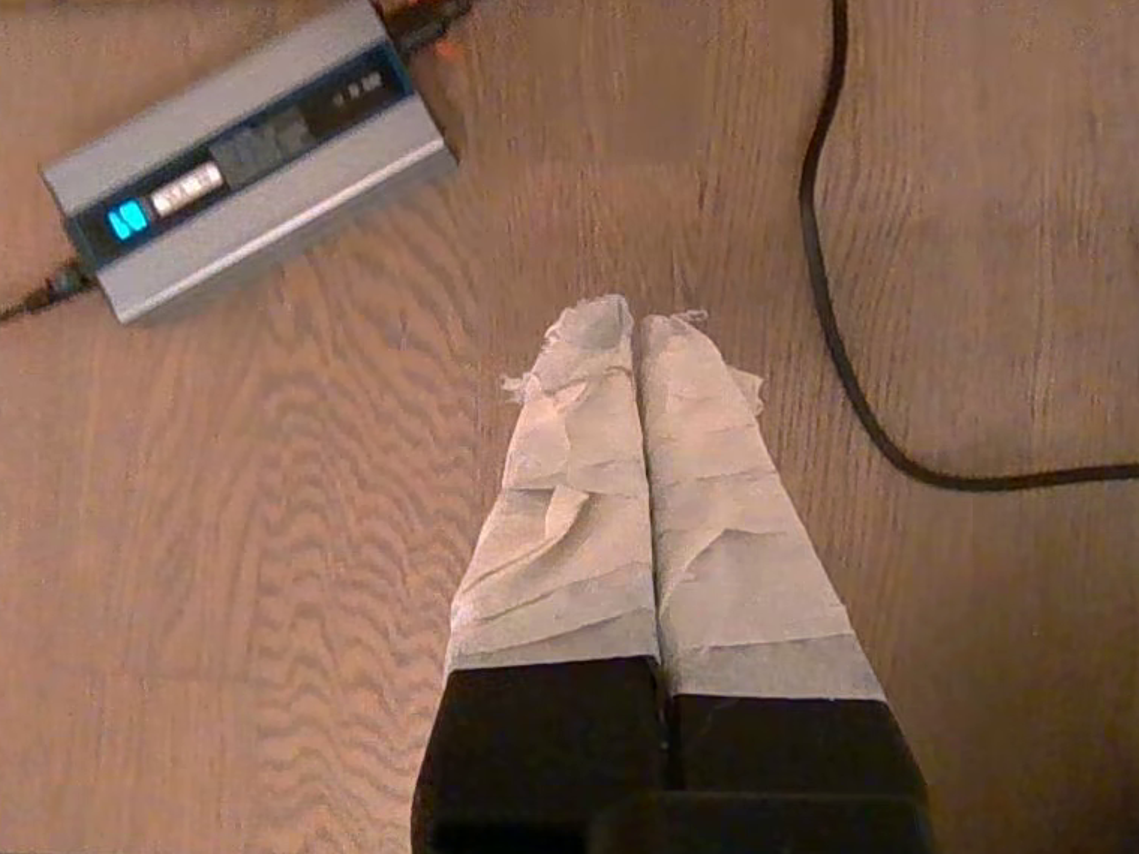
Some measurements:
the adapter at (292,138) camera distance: 58 centimetres
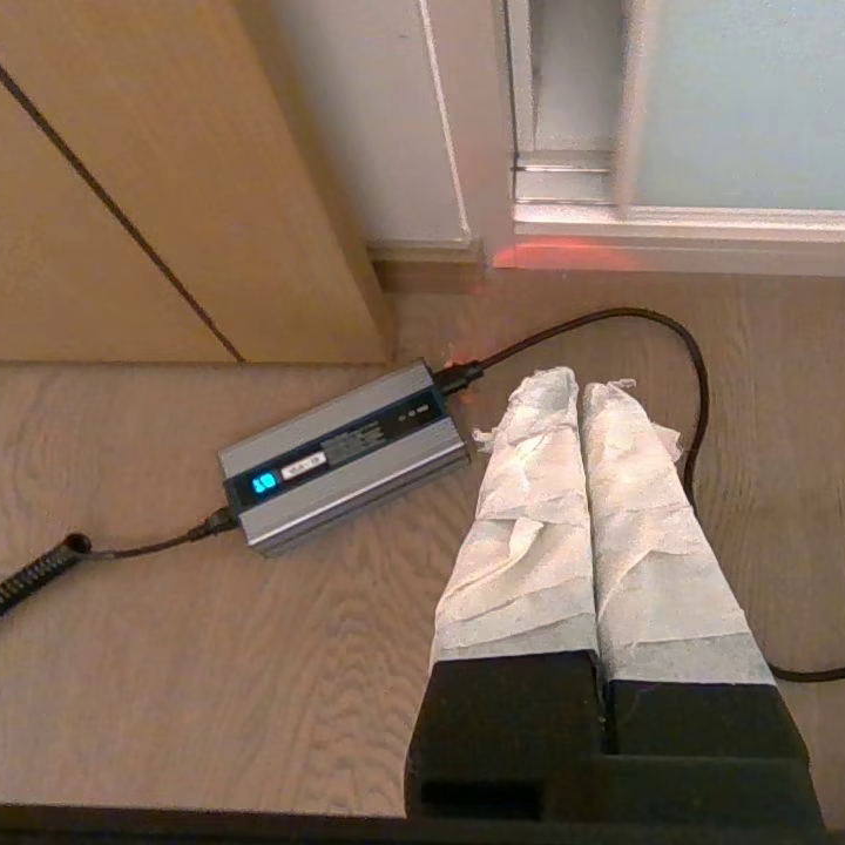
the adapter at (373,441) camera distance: 75 centimetres
